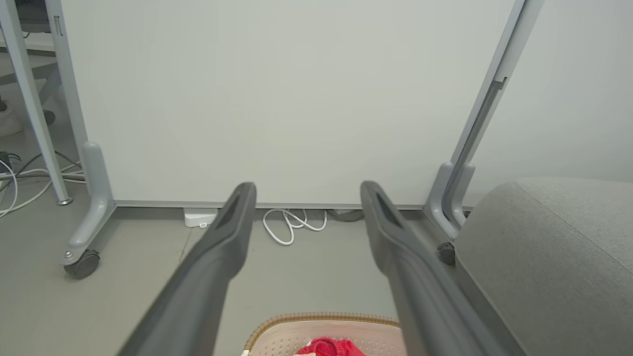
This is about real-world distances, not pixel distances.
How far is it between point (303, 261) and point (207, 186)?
328mm

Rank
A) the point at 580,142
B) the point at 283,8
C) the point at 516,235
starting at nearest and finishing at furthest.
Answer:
the point at 516,235 → the point at 283,8 → the point at 580,142

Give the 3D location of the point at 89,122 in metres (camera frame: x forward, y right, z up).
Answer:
(0.623, -0.518, 0.128)

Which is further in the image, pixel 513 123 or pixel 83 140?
pixel 513 123

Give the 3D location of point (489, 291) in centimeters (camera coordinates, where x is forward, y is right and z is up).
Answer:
(57.0, 35.3, -23.3)

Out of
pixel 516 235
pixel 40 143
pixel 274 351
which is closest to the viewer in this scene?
pixel 274 351

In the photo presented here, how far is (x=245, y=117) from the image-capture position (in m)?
0.677

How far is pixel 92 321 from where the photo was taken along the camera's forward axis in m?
0.542

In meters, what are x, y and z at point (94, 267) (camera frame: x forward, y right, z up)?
(0.636, -0.509, -0.206)

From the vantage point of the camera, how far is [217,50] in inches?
23.23

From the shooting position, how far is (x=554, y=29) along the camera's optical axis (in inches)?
26.46

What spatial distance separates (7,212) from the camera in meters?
0.741

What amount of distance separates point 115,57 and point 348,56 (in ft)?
1.639

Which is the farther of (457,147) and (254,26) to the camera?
(457,147)

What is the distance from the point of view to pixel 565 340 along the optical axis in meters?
0.410

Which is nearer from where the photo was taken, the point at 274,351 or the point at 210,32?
the point at 274,351

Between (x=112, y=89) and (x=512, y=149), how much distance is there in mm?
1092

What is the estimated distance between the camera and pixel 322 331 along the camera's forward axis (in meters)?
0.467

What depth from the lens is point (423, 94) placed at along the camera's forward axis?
71.9cm

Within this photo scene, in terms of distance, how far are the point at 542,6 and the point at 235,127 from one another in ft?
2.632

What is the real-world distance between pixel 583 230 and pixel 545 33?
0.533 meters

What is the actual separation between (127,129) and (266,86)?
34.2 centimetres

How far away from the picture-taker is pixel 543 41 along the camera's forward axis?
68.7cm
